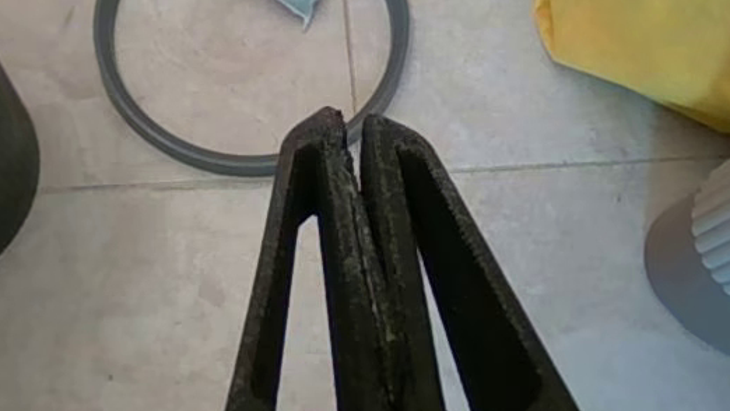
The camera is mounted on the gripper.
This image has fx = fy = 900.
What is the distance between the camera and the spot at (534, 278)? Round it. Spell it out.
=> twenty-eight inches
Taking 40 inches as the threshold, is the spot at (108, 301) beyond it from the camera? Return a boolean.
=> false
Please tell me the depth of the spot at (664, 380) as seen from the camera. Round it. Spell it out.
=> twenty-seven inches
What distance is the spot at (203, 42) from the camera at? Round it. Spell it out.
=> twenty-nine inches
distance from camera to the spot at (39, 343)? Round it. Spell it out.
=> twenty-six inches
